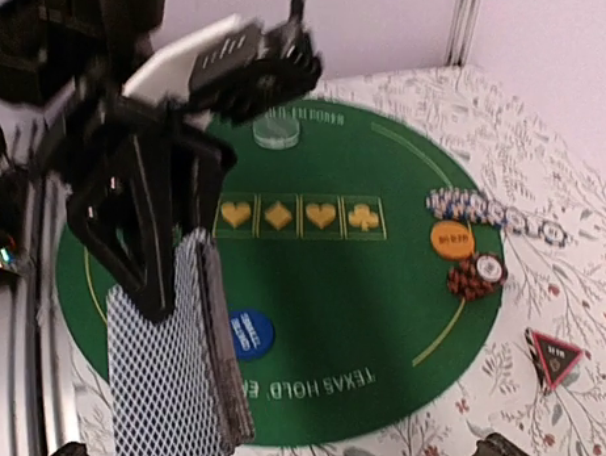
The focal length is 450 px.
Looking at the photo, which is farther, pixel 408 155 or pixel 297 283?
pixel 408 155

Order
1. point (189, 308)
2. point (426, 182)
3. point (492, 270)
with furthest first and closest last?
point (426, 182), point (492, 270), point (189, 308)

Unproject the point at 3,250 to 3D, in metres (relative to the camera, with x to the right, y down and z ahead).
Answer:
(-0.320, 0.022, 0.404)

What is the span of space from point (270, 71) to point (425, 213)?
34.8 cm

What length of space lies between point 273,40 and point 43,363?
0.348 metres

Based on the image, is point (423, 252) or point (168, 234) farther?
point (423, 252)

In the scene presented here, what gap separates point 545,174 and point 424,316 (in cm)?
30.7

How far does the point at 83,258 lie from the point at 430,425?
36.5cm

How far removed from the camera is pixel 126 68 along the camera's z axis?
228 millimetres

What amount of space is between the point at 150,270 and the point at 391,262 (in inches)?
11.89

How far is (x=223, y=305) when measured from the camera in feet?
0.551

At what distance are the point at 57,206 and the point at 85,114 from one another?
0.353 m

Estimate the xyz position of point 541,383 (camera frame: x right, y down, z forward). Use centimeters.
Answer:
(21.7, 13.7, 35.0)

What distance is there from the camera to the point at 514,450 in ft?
0.266

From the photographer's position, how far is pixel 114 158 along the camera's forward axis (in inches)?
7.31

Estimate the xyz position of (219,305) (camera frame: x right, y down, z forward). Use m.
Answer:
(-0.032, 0.029, 0.166)

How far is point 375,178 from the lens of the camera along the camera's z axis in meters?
0.518

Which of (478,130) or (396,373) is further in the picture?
(478,130)

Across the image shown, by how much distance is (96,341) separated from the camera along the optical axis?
360 millimetres

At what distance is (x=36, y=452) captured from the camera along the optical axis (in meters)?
0.288

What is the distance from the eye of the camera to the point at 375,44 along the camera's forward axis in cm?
72.5

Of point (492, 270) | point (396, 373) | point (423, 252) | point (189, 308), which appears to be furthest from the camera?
point (423, 252)

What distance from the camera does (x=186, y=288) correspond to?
6.52 inches
